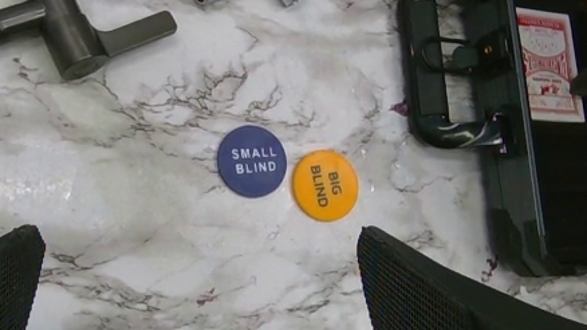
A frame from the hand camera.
Could you tell me the width of the blue disc?
(1) 15 cm
(2) 8 cm
(3) 3 cm
(4) 5 cm

(4) 5 cm

What is the depth value of the blue disc?
(1) 116 cm
(2) 63 cm
(3) 35 cm

(3) 35 cm

What distance is the red-backed card deck from the camera at?
(1) 23 cm
(2) 41 cm
(3) 74 cm
(4) 133 cm

(2) 41 cm

I'd like the distance from the camera to the case handle.
(1) 38 cm
(2) 54 cm
(3) 76 cm
(4) 107 cm

(1) 38 cm

